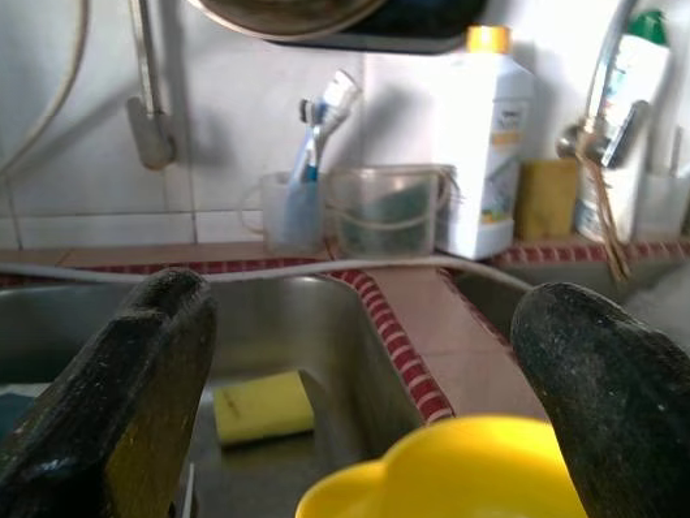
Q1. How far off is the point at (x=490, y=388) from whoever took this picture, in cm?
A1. About 33.4 cm from the camera.

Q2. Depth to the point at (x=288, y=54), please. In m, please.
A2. Depth: 0.542 m.

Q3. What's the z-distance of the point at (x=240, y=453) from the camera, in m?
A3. I'd estimate 0.500 m.

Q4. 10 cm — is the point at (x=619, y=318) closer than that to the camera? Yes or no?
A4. Yes.

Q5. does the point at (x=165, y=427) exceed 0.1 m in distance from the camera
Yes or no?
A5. No.

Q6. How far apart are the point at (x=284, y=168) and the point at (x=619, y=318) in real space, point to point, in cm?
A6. They're about 52.3 cm apart.

